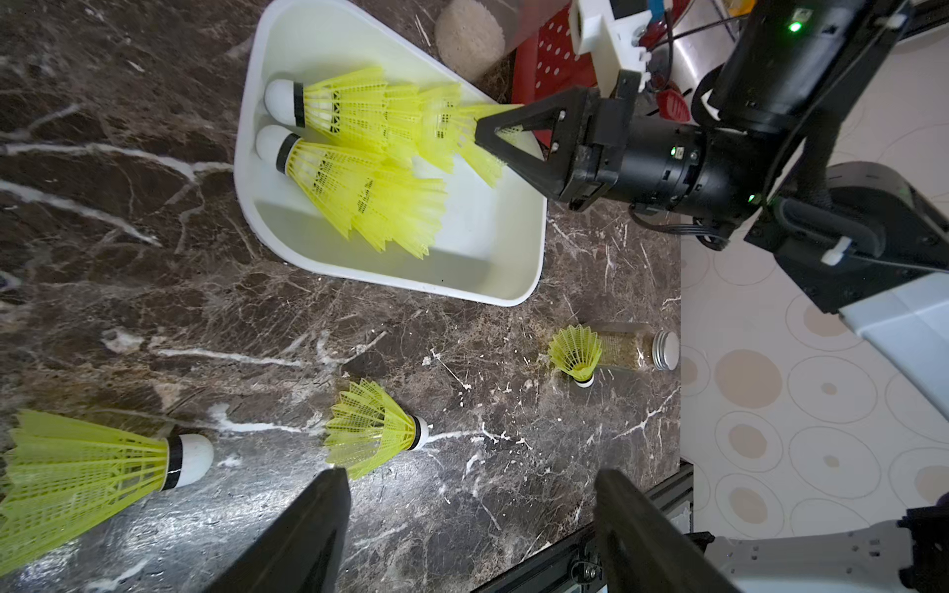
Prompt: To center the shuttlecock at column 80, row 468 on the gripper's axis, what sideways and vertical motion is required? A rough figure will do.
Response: left by 17 cm and down by 4 cm

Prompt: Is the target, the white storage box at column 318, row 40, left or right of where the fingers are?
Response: left

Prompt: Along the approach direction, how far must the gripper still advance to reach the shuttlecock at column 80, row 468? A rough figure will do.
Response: 4 cm

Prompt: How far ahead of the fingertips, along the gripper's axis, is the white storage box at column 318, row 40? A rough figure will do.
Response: 21 cm

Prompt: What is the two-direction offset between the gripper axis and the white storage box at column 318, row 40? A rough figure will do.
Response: left by 10 cm and up by 13 cm

